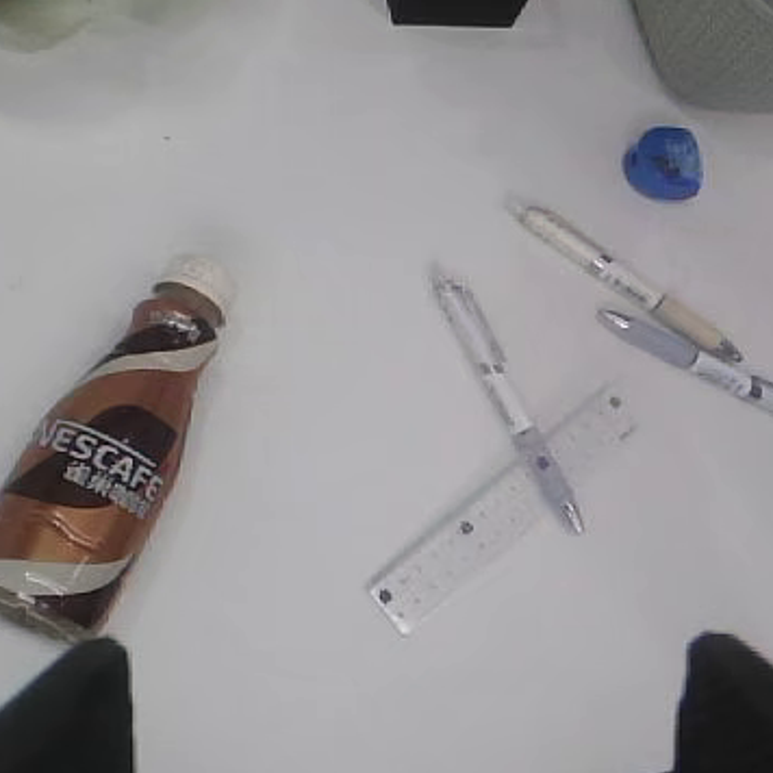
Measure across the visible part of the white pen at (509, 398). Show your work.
Real span ≈ 14.3 cm
Opposite edges: (442, 272), (580, 533)
Span in pixels = √((580 − 442)² + (533 − 272)²) = 295 px
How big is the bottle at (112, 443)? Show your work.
Real span ≈ 16.6 cm
Opposite edges: (17, 619), (212, 260)
Span in pixels = √((212 − 17)² + (619 − 260)²) = 409 px
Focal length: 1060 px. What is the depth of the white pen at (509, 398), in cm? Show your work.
Depth = focal length × real span / span in pixels = 1060 × 14.3 / 295 = 51.4 cm
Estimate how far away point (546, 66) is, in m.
0.588
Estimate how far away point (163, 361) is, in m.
0.430
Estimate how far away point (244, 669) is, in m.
0.449
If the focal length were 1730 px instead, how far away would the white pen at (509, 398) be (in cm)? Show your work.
Depth = focal length × real span / span in pixels = 1730 × 14.3 / 295 = 83.9 cm
